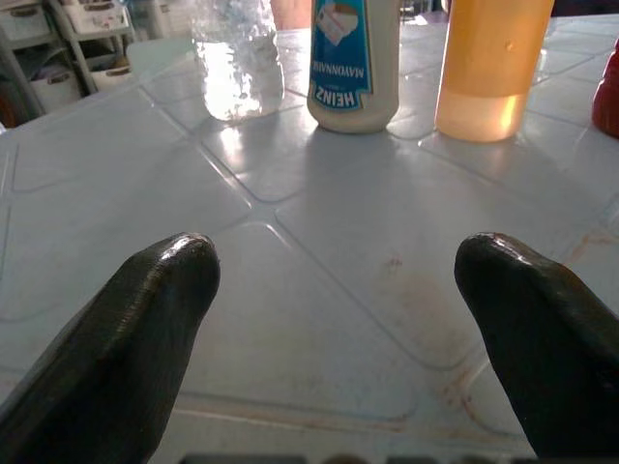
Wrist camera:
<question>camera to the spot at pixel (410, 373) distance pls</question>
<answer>The depth is 10.9 cm.</answer>
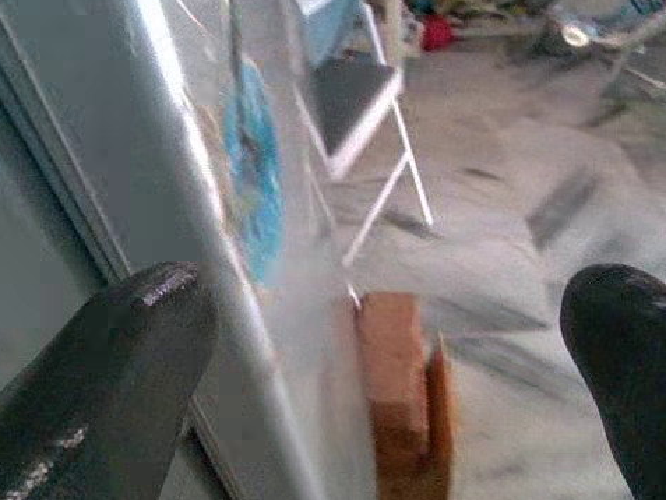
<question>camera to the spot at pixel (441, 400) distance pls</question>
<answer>The depth is 85.1 cm.</answer>
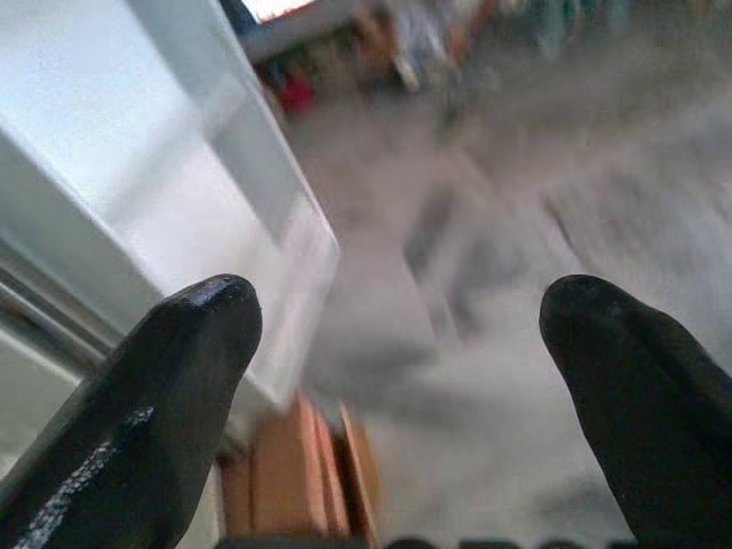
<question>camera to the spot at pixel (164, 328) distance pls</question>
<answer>The depth is 7.3 cm.</answer>
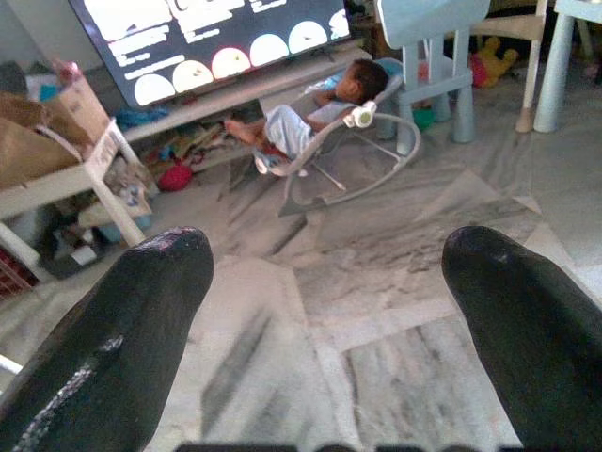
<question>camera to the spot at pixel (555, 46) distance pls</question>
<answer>The depth is 118.7 cm.</answer>
